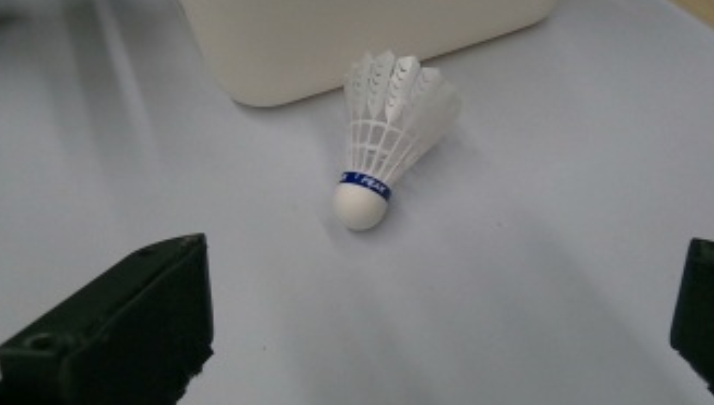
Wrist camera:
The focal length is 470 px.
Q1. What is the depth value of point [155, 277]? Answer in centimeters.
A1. roughly 7.5 centimeters

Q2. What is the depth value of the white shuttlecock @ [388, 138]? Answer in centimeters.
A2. roughly 22.4 centimeters

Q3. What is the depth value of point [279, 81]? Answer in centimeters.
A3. roughly 26.5 centimeters

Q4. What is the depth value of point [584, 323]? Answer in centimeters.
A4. roughly 20.2 centimeters

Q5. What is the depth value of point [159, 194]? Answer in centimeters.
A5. roughly 25.6 centimeters

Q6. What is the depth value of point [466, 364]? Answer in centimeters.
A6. roughly 19.4 centimeters

